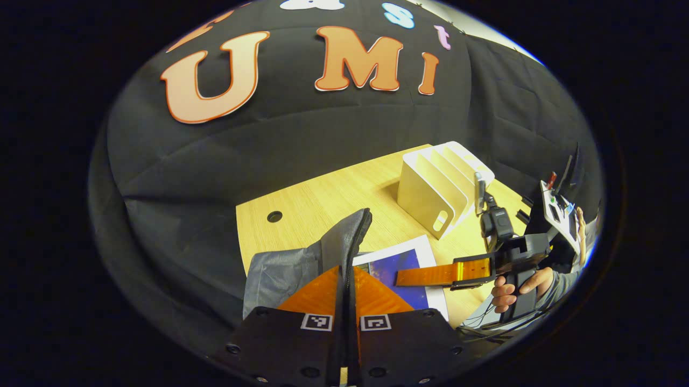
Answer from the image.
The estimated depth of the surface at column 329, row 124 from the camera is 22.8 inches.
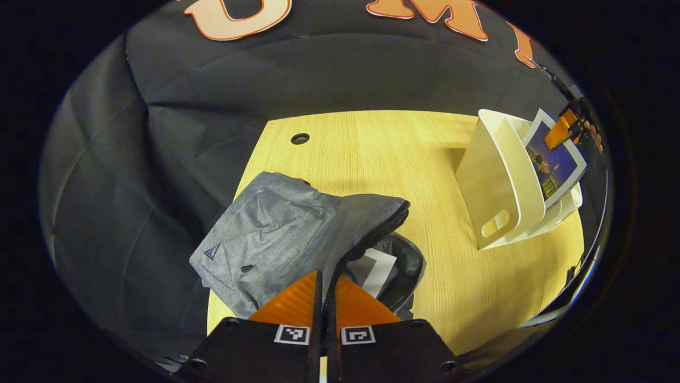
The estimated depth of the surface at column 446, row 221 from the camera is 14.7 inches.
